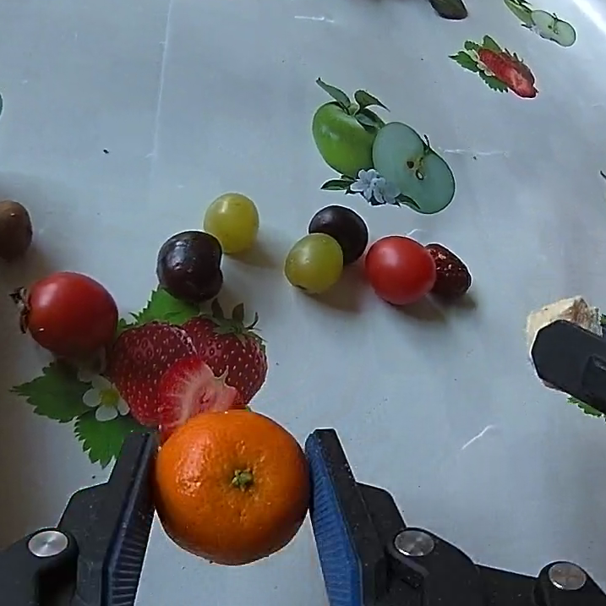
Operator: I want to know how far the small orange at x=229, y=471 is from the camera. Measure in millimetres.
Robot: 102
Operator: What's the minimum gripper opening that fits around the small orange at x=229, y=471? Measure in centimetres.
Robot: 3.2
